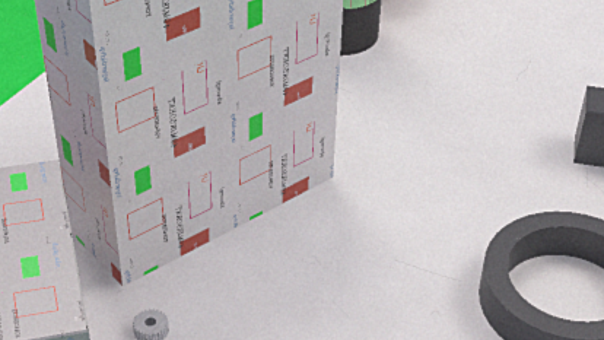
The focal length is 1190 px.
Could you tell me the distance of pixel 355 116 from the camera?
0.817m

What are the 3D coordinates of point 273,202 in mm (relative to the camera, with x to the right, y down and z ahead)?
(-18, 20, 739)

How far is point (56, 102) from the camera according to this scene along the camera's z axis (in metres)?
0.652

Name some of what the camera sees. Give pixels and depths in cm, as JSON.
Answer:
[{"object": "box", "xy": [186, 51], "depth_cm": 62.1}]

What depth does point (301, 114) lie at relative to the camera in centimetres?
71.1

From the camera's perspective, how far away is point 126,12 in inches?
22.88

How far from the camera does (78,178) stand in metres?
0.673

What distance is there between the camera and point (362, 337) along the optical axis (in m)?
0.664

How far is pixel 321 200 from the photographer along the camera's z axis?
2.463 ft

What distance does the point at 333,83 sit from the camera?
71.5 centimetres
